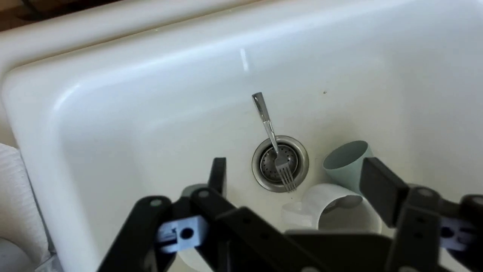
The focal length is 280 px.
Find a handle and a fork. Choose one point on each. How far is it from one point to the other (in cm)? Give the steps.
Handle: at (257, 96), depth ~ 52.7 cm
Fork: at (282, 167), depth ~ 55.1 cm
Offset across the image ~ 14.6 cm
Depth offset = 55.1 - 52.7 = 2.4 cm
Straight-line distance = sqrt(offset across the image**2 + depth offset**2) = sqrt(14.6**2 + 2.4**2) = 14.8 cm
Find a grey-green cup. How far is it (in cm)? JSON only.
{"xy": [342, 161], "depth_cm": 51.4}
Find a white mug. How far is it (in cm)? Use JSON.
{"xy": [333, 198], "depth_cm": 40.4}
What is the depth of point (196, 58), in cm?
33.0
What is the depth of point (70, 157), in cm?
33.4
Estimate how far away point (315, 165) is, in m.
0.554
